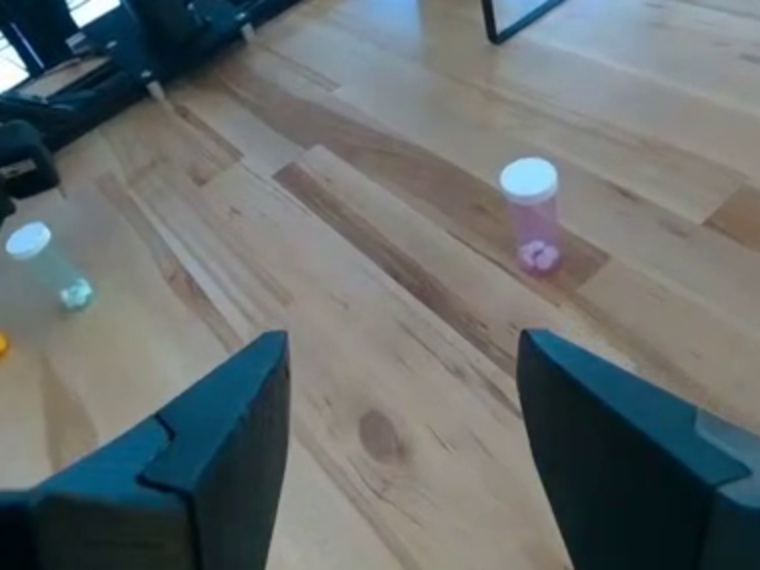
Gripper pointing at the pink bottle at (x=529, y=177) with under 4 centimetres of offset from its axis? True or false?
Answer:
False.
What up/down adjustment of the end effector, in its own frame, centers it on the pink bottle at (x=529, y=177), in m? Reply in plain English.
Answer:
The up/down offset of the pink bottle at (x=529, y=177) from the tool axis, in the gripper's frame, is 0.023 metres down.
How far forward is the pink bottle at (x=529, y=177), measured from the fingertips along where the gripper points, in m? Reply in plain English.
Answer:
The along-axis distance from the fingertips to the pink bottle at (x=529, y=177) works out to 0.208 metres.
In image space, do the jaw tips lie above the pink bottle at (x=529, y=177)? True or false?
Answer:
False.
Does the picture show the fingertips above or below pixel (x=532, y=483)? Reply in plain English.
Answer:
In the picture, the fingertips are above pixel (x=532, y=483).
